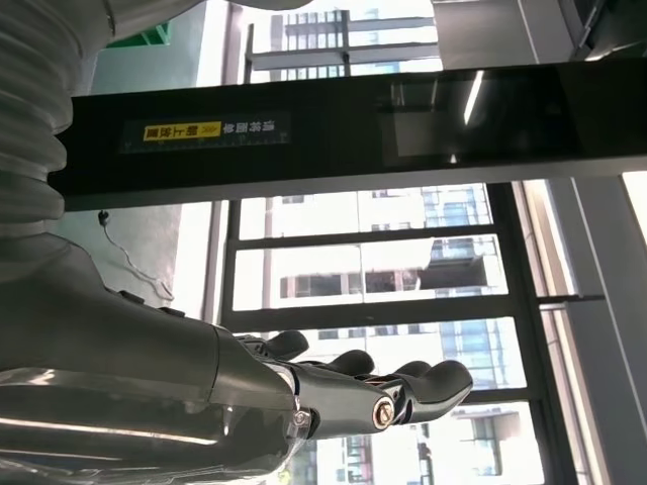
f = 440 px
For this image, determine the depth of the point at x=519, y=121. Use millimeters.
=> 480
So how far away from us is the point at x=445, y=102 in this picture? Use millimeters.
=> 496
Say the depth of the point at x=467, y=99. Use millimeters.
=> 495
